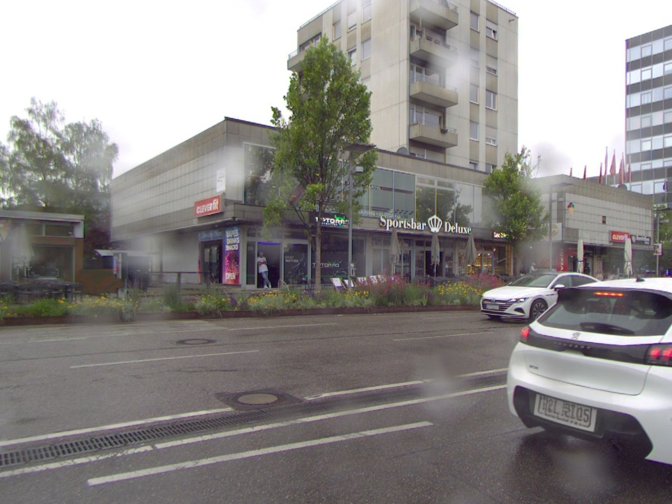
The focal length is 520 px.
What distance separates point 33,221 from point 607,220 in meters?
39.6

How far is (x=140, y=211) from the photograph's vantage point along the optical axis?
34633mm

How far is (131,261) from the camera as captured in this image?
27.3 m

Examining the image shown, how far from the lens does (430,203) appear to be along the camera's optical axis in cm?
3879

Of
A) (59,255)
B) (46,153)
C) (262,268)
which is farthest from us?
(46,153)

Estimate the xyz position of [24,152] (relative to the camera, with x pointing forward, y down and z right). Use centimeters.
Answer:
(5936, -1056, -3447)

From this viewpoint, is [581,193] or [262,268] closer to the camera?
[262,268]

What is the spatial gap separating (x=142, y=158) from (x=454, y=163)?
2053 cm

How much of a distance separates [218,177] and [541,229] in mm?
19659

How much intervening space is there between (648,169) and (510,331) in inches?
3333

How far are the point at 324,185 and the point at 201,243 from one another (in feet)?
30.0

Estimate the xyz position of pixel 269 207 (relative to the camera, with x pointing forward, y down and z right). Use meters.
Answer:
(22.43, -1.82, -2.85)

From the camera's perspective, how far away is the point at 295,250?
27.0 m

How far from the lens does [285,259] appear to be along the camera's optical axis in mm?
26706

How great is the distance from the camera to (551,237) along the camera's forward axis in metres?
36.4

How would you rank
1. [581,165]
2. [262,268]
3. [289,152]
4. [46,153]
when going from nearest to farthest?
1. [289,152]
2. [262,268]
3. [581,165]
4. [46,153]

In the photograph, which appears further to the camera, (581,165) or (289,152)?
(581,165)

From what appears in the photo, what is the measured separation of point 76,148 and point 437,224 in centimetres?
5337

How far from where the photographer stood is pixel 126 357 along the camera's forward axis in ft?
26.7

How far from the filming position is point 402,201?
3130cm

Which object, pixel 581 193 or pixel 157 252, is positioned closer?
pixel 157 252

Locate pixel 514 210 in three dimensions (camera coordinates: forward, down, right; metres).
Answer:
(30.73, -2.39, 10.71)

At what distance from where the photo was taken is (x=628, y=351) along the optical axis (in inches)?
133
